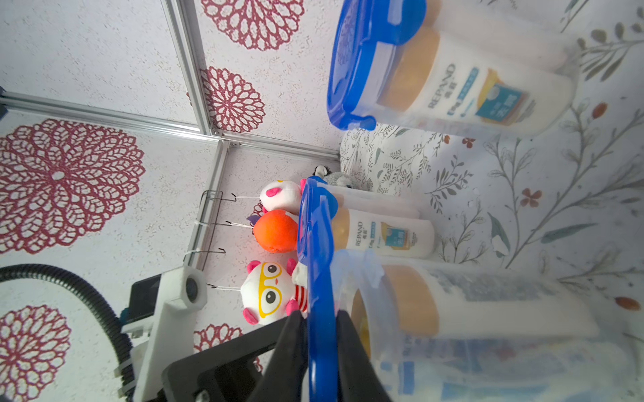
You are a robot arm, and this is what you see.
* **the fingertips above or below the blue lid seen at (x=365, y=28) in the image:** below
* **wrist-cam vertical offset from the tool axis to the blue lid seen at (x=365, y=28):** up 0.107 metres
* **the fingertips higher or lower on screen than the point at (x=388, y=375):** higher
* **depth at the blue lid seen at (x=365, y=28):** 0.106 metres
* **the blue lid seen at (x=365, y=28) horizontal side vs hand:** right
